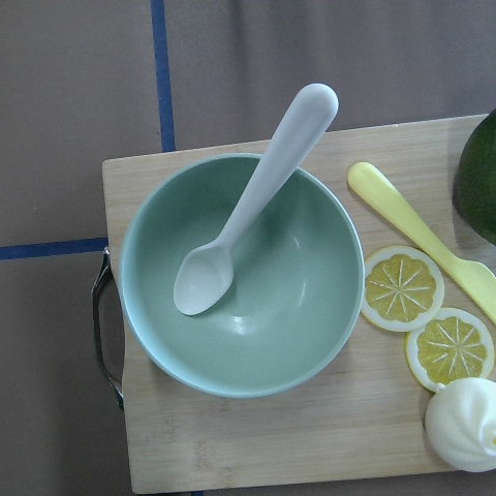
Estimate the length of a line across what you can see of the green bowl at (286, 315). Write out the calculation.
Physical size ≈ 13.3 cm
Edge pixels: (241, 154), (241, 397)
Apparent size = 397 - 154 = 243 px
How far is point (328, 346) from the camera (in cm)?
25.8
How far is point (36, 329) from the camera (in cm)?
35.8
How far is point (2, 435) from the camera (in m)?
0.356
